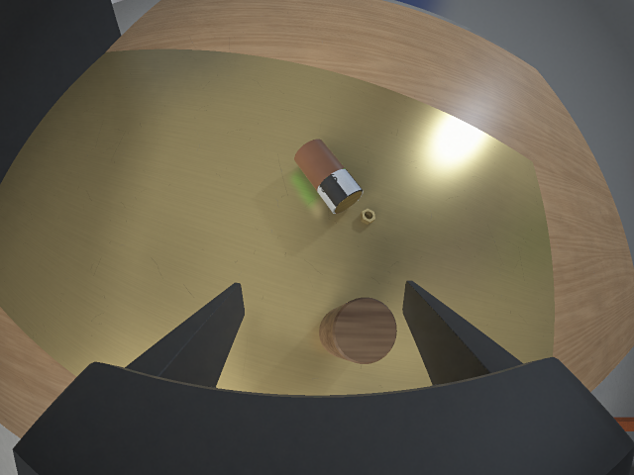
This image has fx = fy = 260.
> How far off is the battery seen at (328, 175) from whoever took this picture?
[A] 17.0 centimetres [B] 7.9 centimetres
[A]
> Quick one: depth of the cylinder seen at (359, 331)?
[A] 26.0 centimetres [B] 17.6 centimetres [C] 38.5 centimetres [D] 11.9 centimetres
[D]
> What is the depth value of the nut seen at (369, 214)?
[A] 34.6 centimetres [B] 19.0 centimetres
[B]
> Work out how far the surface at (405, 179) is from the camera's viewpoint.
[A] 21.0 centimetres [B] 9.7 centimetres [C] 45.7 centimetres
[A]
> Which is farther away in this picture, the surface at (593, 212) or the surface at (380, 6)?
[A] the surface at (380, 6) [B] the surface at (593, 212)
[A]
> Which is further into the scene, the surface at (582, 211) or the surface at (204, 203)?
[A] the surface at (582, 211) [B] the surface at (204, 203)
[A]
> What's nearer the camera in this picture, the surface at (535, 250) or the surface at (598, 206)?
[A] the surface at (535, 250) [B] the surface at (598, 206)
[A]
> Straight-line distance, the cylinder seen at (359, 331) to the nut seen at (369, 214)?
[A] 5.0 centimetres [B] 2.6 centimetres [C] 9.6 centimetres [D] 18.2 centimetres
[C]
